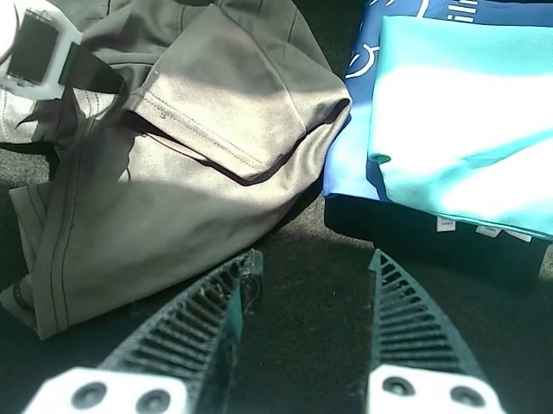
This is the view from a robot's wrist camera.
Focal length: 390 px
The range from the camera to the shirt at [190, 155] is 302 millimeters.
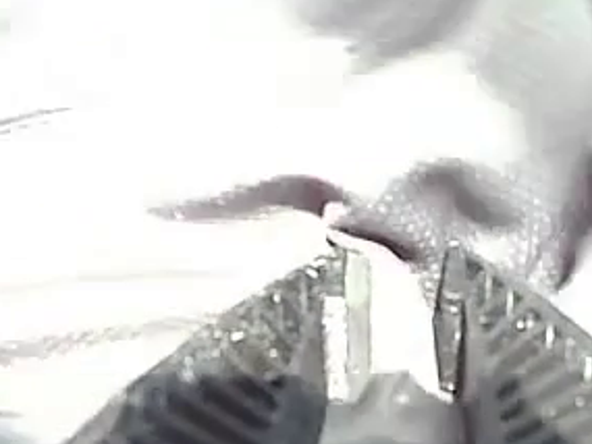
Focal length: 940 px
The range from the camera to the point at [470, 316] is 133 millimeters.
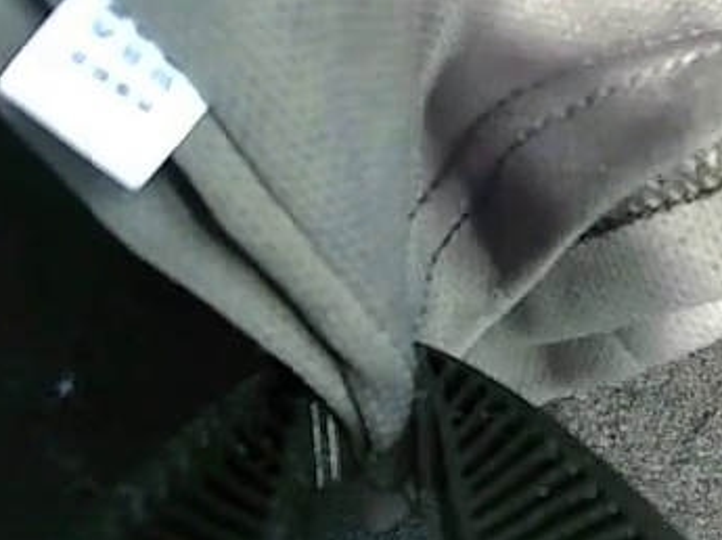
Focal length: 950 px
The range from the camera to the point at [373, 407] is 134 millimeters.
